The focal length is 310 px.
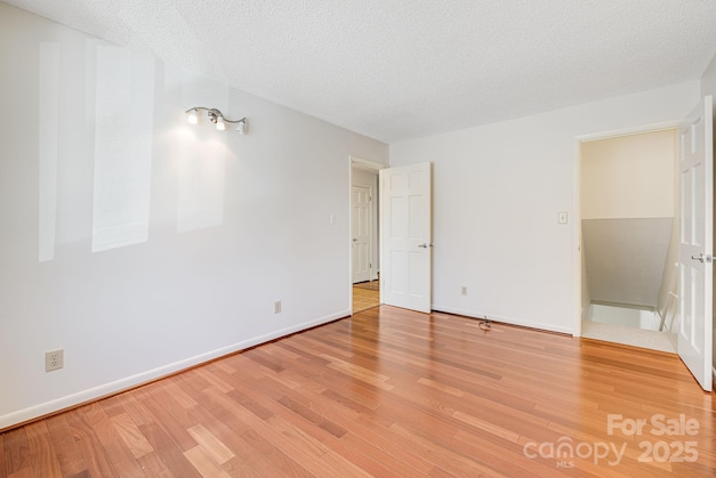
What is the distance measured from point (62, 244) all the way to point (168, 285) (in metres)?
0.67

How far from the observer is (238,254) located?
280 centimetres

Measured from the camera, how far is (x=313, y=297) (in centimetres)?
349

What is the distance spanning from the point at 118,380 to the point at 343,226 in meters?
2.50

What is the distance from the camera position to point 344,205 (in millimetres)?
3818

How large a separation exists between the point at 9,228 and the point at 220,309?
1395 mm

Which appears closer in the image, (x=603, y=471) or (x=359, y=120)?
(x=603, y=471)

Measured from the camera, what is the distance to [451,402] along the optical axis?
6.46 feet

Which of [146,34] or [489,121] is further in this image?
[489,121]

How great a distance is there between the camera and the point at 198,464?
1483mm

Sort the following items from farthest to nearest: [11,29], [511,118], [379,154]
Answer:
[379,154] > [511,118] > [11,29]

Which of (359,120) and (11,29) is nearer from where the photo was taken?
(11,29)

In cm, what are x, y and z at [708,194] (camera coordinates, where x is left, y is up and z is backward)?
(-227, 29, -198)

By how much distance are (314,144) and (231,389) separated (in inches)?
98.7

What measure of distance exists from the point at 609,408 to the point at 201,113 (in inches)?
139

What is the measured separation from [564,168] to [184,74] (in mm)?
3585

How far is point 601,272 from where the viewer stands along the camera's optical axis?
4527 millimetres

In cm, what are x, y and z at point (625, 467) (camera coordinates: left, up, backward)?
(-123, -105, -141)

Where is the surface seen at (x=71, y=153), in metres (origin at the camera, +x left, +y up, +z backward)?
(1.77, 0.53, -1.92)

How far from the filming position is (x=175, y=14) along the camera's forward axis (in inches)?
70.4

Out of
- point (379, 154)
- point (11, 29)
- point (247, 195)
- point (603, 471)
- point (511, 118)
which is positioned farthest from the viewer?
point (379, 154)

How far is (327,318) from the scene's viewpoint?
11.9 ft

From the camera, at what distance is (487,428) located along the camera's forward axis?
67.0 inches
